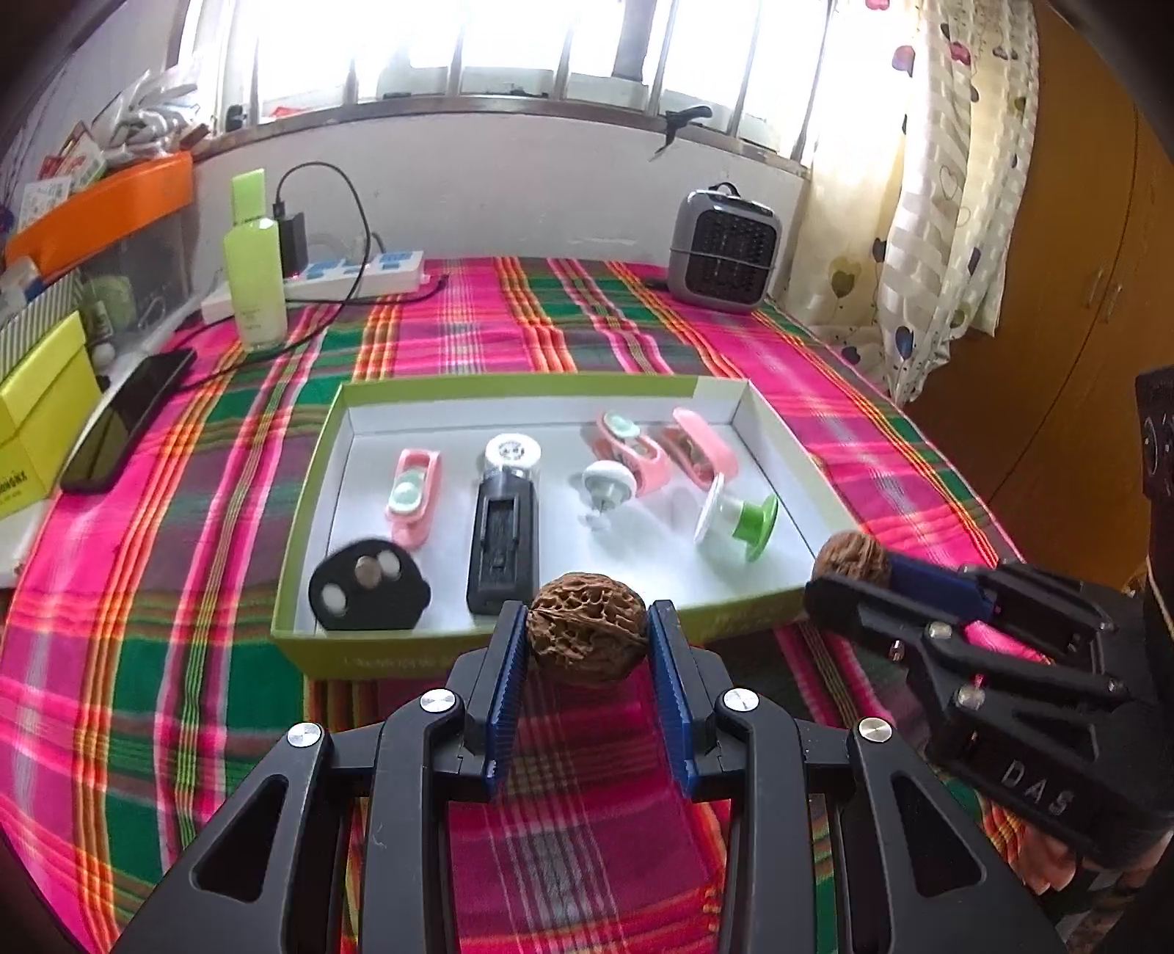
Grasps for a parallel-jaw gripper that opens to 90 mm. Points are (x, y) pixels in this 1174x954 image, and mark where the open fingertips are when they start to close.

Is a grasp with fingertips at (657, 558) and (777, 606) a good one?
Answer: No

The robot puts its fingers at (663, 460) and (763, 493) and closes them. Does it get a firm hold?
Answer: No

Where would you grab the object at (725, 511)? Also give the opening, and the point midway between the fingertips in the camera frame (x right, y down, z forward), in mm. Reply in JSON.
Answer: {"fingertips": [[674, 514], [777, 551]], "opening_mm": 55, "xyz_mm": [67, 16, 210]}

